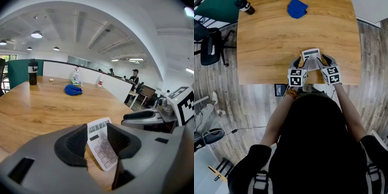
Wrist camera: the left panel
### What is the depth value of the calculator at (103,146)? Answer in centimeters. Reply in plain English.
The z-distance from the camera to the calculator at (103,146) is 13.3 cm.

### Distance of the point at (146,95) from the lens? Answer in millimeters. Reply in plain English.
In this image, the depth of the point at (146,95) is roughly 3187 mm.

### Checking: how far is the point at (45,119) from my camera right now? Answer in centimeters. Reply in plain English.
The distance from the camera to the point at (45,119) is 16.1 cm.

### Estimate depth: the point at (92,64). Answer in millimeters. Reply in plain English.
The range from the camera to the point at (92,64) is 5222 mm.

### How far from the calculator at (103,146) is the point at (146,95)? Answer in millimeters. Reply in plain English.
The calculator at (103,146) lies at a distance from the point at (146,95) of about 4569 mm.

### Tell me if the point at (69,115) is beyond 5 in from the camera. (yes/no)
yes

